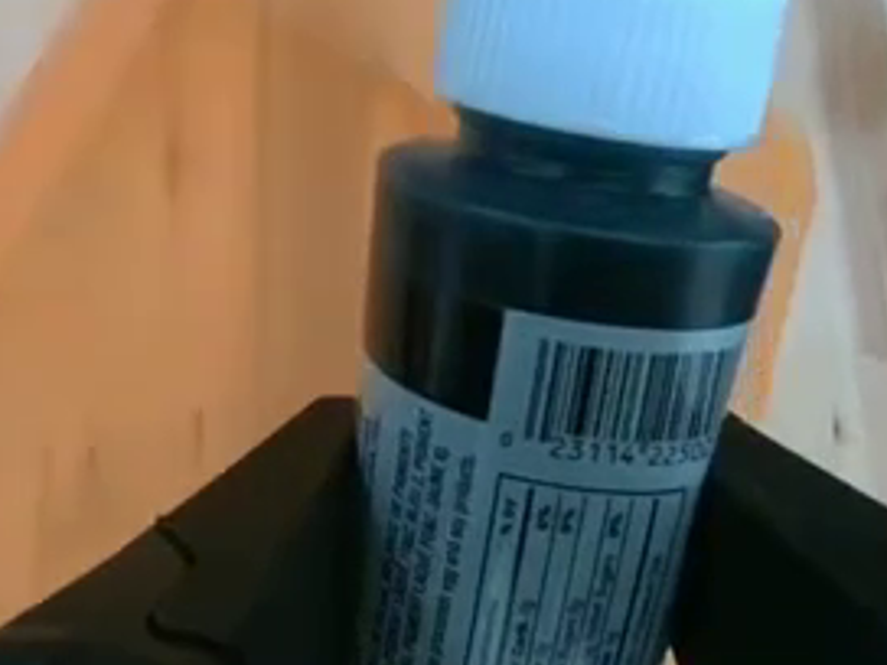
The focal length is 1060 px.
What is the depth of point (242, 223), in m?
0.294
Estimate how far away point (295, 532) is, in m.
0.074
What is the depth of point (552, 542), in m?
0.083
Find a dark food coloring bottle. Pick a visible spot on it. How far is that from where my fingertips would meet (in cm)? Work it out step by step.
Where the fingertips would meet: at (513, 446), depth ≈ 11.0 cm
Dark food coloring bottle: at (572, 265), depth ≈ 7.8 cm
Forward = object depth - fingertip depth = 7.8 - 11.0 = -3.2 cm
Right of the fingertips ≈ 0.1 cm
Down from the fingertips ≈ -1.9 cm
Total distance = √(forward² + right² + down²) = √((-3.2)² + 0.1² + (-1.9)²) = 3.7 cm
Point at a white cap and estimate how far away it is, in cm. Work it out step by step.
Position in the image: (614, 34)
Opposite edges: (448, 10), (775, 66)
Size in the image = √((775 - 448)² + (66 - 10)²) = 332 px
True size ≈ 2.6 cm
Depth = focal length · true size / size in the image = 1060 · 2.6 / 332 = 8.3 cm
